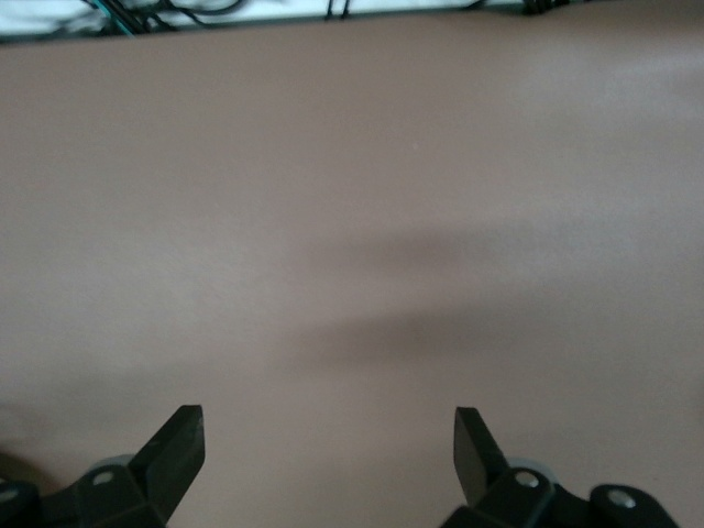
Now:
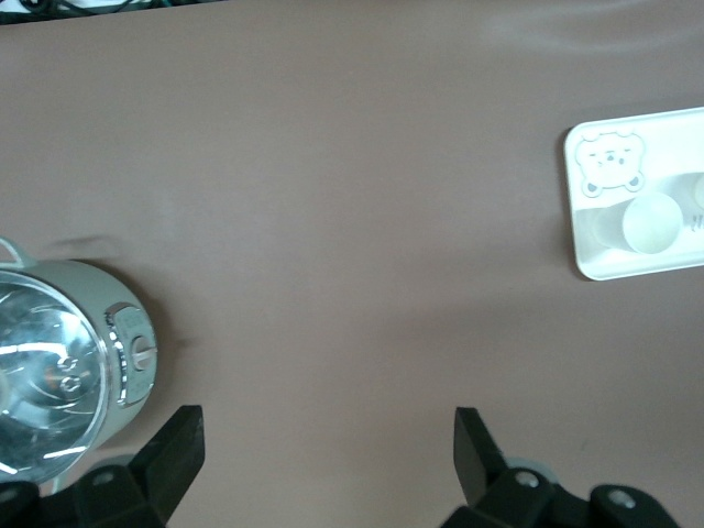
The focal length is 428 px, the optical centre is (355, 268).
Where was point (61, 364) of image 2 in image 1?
out of view
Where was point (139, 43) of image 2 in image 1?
[81, 95]
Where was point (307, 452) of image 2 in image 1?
out of view
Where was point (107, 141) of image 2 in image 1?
[20, 250]
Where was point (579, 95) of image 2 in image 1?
out of view
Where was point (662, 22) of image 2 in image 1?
out of view
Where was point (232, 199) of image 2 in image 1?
[225, 345]
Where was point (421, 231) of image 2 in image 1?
[521, 393]
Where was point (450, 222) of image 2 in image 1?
[564, 378]
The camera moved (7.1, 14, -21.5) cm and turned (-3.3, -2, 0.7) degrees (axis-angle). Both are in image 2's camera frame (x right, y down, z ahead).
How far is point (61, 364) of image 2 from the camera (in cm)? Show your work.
In image 1: out of view, so can't triangulate
Estimated depth ~ 43.3 cm
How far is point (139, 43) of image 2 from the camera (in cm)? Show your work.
In image 1: (81, 95)
Lens distortion: small
Without the rotation = (81, 95) rotated by (3.3, 2, -0.7) degrees = (93, 73)
Disparity in x = 93 - 139 = -46 px
Pixels from centre = 93 - 355 = -262 px
Depth = (focal length * move right - pixels from centre * move ahead) / disparity = (428 * 7.1 - (-262) * (-21.5)) / (-46) = (3038.8 - 5633) / (-46) = -2594.2 / (-46) = 56.4 cm
